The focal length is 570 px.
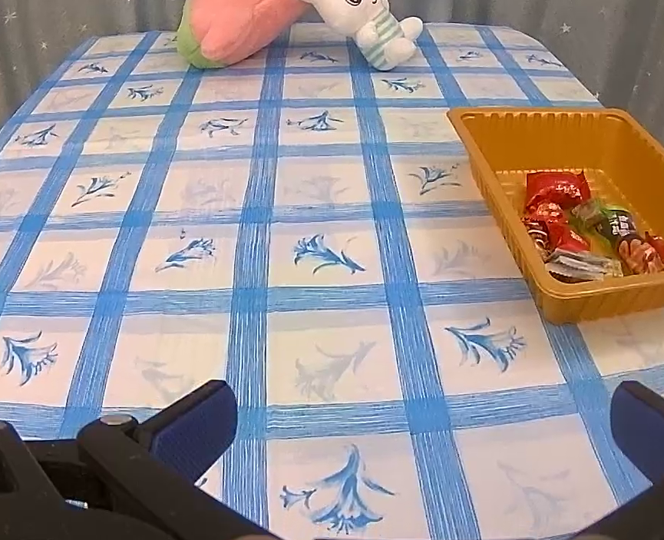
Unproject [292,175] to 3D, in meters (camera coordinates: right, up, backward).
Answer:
(-0.040, 0.093, -0.564)

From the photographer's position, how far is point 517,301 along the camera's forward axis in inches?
17.04

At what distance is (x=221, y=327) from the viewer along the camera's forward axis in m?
0.419

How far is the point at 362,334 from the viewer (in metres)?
0.411

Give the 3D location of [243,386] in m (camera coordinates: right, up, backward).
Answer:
(-0.060, -0.078, -0.378)

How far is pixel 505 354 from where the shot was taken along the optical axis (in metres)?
0.394

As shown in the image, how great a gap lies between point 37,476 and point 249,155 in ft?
1.767

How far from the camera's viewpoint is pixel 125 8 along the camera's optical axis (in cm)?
90.2

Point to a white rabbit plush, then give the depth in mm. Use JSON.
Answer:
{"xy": [364, 18], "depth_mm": 700}

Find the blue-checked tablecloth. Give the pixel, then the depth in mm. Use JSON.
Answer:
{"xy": [256, 222], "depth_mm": 511}

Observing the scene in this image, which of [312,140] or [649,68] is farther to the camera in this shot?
[649,68]

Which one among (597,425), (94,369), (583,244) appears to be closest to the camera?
(597,425)

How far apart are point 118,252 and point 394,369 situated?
0.261 meters

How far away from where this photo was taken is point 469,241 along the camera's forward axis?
49.0cm

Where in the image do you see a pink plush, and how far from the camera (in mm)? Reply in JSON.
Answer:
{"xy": [245, 18], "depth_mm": 697}

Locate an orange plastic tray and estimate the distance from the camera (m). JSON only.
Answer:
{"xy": [657, 155], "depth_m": 0.490}

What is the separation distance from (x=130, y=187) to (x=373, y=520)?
40.4cm

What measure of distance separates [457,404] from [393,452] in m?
0.057

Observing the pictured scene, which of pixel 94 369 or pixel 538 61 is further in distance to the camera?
pixel 538 61

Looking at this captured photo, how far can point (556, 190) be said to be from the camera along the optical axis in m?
0.500

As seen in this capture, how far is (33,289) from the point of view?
0.446 meters
